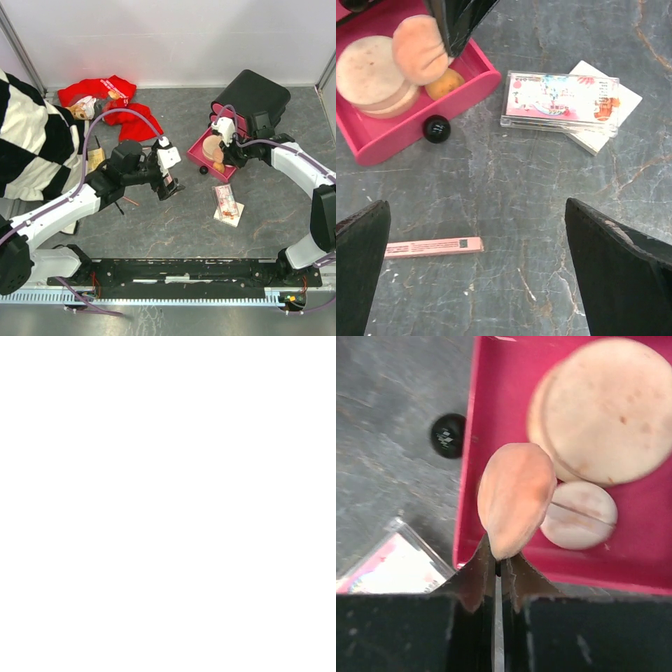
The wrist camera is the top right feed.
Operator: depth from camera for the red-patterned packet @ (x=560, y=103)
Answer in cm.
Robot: 31.4 cm
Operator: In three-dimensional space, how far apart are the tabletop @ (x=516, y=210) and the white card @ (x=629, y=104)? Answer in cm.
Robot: 16.2 cm
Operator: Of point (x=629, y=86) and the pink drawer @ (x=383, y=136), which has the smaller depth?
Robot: the pink drawer @ (x=383, y=136)
